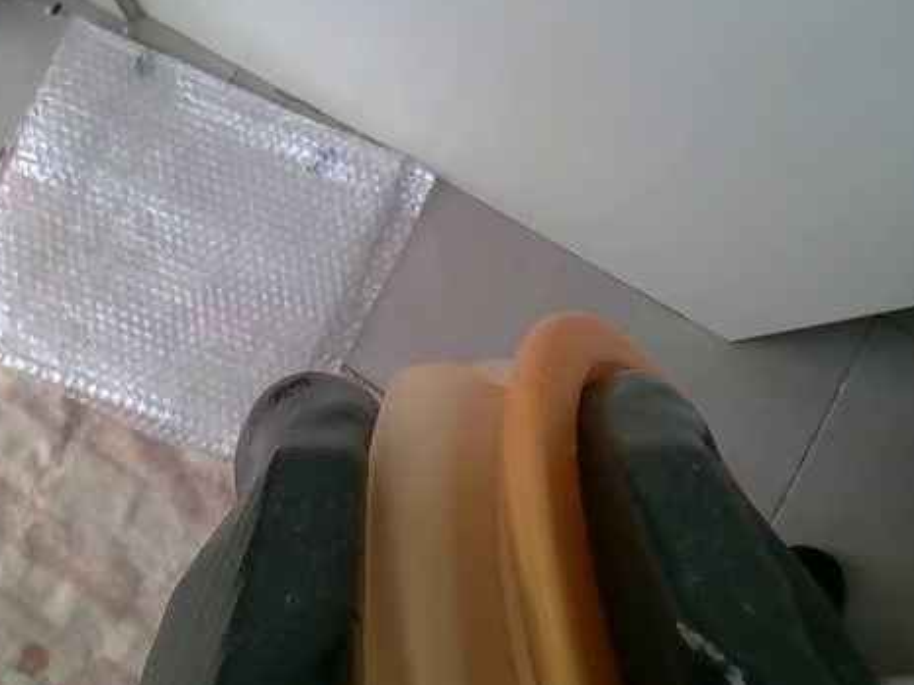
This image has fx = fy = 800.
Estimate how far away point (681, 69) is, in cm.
34.6
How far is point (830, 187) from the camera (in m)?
0.37
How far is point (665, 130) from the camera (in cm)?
39.9
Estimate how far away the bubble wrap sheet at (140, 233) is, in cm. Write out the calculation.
True span ≈ 31.3 cm
Endpoints: (1, 173), (358, 329)
Span in pixels = √((358 − 1)² + (329 − 173)²) = 390 px
Depth = focal length × true span / span in pixels = 800 × 31.3 / 390 = 64.2 cm
